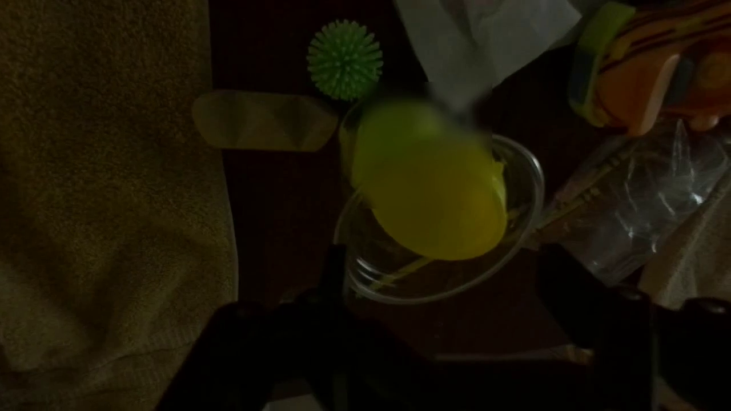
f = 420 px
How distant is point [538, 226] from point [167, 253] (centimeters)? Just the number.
29.1
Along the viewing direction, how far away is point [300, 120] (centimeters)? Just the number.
23.3
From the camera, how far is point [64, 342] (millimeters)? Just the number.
293
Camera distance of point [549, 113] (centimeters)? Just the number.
29.0
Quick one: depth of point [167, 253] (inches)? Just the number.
10.8
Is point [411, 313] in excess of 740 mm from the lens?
Nope.
